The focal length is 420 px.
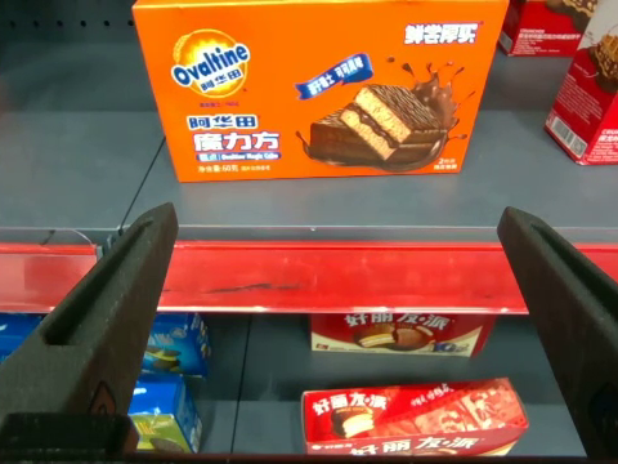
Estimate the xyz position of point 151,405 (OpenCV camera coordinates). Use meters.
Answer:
(-0.175, 0.193, 0.467)

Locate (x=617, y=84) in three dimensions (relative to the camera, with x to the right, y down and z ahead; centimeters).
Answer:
(17.2, -8.2, 23.2)

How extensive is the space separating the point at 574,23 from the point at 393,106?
0.905ft

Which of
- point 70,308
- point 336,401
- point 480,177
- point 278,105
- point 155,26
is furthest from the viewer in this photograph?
point 336,401

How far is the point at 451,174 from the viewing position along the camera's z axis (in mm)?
263

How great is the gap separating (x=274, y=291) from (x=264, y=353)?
426 mm

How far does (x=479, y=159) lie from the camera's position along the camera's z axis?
27.6 cm

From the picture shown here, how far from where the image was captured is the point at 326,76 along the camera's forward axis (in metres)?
0.22

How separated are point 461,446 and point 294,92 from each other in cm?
42.8

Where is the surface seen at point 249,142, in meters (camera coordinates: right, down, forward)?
(-0.035, -0.052, 0.244)

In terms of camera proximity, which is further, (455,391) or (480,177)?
(455,391)

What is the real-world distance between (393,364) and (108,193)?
491 millimetres

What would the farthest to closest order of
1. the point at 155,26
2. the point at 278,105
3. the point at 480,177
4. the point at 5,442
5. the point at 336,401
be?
1. the point at 336,401
2. the point at 480,177
3. the point at 278,105
4. the point at 155,26
5. the point at 5,442

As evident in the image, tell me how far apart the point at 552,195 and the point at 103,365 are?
0.827 feet

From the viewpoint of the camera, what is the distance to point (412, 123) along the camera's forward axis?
238 mm

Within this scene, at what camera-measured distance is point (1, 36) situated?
475 mm

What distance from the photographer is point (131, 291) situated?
89 millimetres

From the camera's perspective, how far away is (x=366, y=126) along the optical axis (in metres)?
0.24

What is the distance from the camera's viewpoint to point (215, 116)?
0.763ft

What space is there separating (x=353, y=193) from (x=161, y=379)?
0.37 meters

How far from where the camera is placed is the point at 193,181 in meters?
0.26

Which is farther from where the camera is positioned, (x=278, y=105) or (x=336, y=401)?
(x=336, y=401)

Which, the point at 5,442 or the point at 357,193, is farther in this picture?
the point at 357,193
